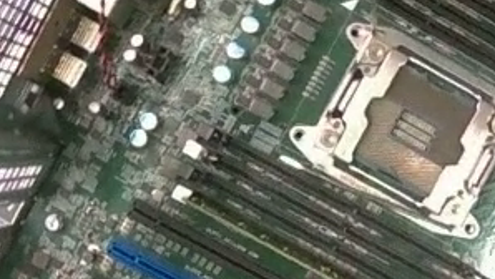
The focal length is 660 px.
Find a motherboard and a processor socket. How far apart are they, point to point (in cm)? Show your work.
Motherboard: at (343, 145), depth ≈ 30.9 cm
Processor socket: at (412, 133), depth ≈ 31.4 cm
Offset in the image plane ≈ 3.4 cm
Depth offset = 31.4 - 30.9 = 0.5 cm
Total distance = sqrt(offset in the image plane^2 + depth offset^2) = sqrt(3.4^2 + 0.5^2) = 3.4 cm
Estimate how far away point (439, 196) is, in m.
0.312
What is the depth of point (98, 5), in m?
0.279
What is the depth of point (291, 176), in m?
0.309
